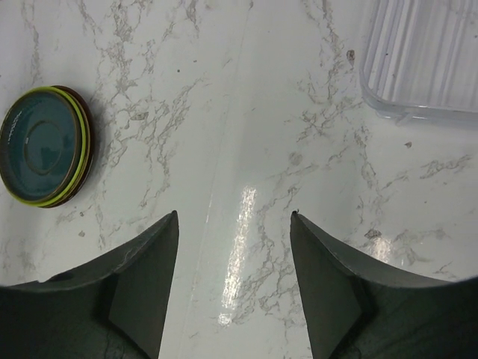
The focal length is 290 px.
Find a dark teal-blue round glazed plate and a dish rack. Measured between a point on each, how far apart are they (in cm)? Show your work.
Dark teal-blue round glazed plate: at (40, 134), depth ~ 37.1 cm
Dish rack: at (419, 66), depth ~ 24.8 cm
Gap across the image ~ 41.0 cm
Depth gap = 37.1 - 24.8 = 12.3 cm
Straight-line distance = sqrt(gap across the image**2 + depth gap**2) = sqrt(41.0**2 + 12.3**2) = 42.8 cm
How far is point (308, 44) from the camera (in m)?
0.283
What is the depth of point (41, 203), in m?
0.353
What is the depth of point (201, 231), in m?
0.311
